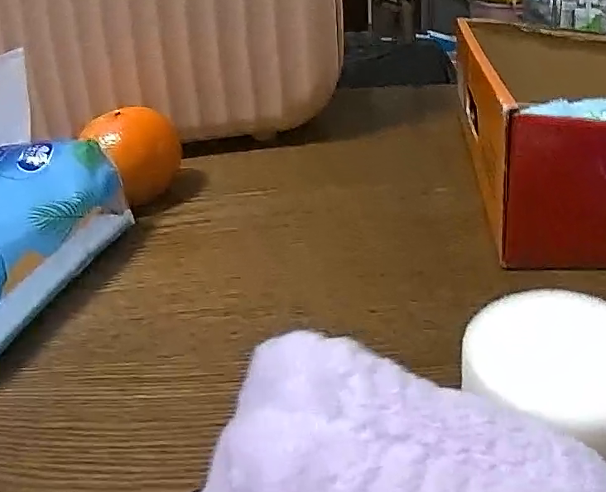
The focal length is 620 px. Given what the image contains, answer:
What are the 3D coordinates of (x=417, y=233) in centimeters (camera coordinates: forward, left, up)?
(28.8, -5.3, 0.6)

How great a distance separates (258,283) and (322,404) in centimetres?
15.7

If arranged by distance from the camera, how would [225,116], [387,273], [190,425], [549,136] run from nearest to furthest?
[190,425], [549,136], [387,273], [225,116]

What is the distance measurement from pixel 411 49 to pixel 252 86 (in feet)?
2.74

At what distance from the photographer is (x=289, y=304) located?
0.25 metres

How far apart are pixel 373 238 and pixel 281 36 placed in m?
0.15

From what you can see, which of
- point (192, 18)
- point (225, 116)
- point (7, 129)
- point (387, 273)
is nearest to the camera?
point (387, 273)

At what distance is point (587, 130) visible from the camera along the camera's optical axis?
0.21 m

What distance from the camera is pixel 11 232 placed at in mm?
237

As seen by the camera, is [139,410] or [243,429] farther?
[139,410]

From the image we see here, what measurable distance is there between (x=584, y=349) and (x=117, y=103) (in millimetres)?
324

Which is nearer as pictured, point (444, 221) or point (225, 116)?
point (444, 221)

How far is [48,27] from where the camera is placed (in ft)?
1.17

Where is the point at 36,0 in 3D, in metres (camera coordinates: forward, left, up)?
(0.346, 0.173, 0.158)

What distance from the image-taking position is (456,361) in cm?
20.7

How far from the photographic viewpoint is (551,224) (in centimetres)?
23.6

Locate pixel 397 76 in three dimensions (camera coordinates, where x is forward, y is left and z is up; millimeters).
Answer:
(1151, -171, 327)

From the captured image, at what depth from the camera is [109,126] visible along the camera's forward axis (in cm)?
32.8

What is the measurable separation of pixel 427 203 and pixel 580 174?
0.10 metres

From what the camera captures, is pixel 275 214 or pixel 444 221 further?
pixel 275 214

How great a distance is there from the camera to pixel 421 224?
29.4cm

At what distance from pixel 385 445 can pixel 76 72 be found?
0.35 metres

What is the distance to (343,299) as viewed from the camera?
0.25m
